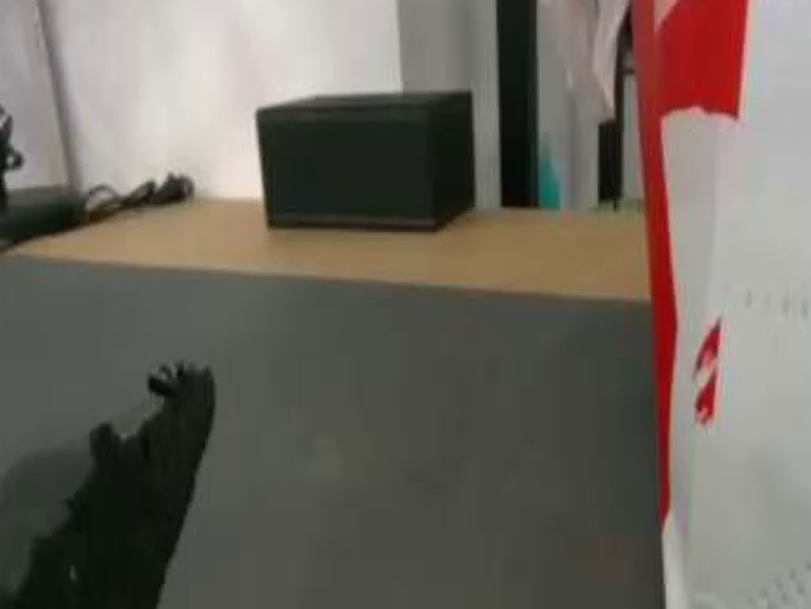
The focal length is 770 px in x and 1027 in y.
[request] Okay, and how long is the black box located at (385, 162) in inches? Digits only.
[reply] 8.9
[request] Work out how far the black box located at (385, 162) is from the camera's viewpoint. Give it in inches. Digits only.
[reply] 30.2
